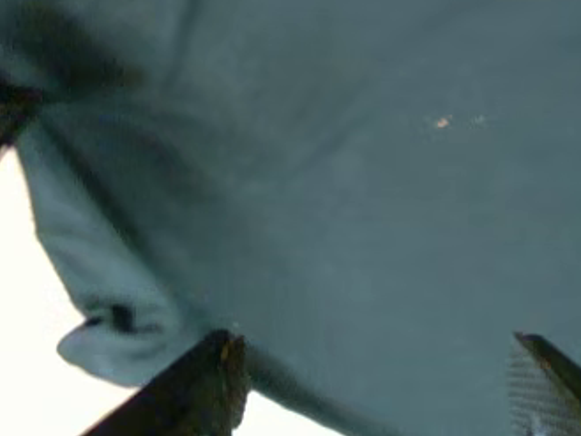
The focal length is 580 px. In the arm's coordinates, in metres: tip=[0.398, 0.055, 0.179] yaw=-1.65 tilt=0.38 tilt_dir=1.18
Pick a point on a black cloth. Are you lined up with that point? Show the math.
Black cloth: pixel (497, 82)
Where the gripper would land: (525, 103)
Error right in the picture ≈ -0.014 m
Error up in the picture ≈ 0.009 m
Picture right, in the arm's axes = (cos(yaw), sin(yaw)) = (cos(-1.65), sin(-1.65)) = (-0.079, -0.997)
Picture up, in the arm's axes = (-sin(yaw), cos(yaw)) = (0.997, -0.079)
Move = error right * picture right + error up * picture up = -0.014 * (-0.079, -0.997) + 0.009 * (0.997, -0.079) = (0.010, 0.013) m
Target = tip + move = (0.398, 0.055) + (0.010, 0.013) = (0.408, 0.068) m
Length of the move = sqrt(0.010^2 + 0.013^2) = 0.016 m
Lined up (within 0.02 m)? 0.016 < 0.02, so yes
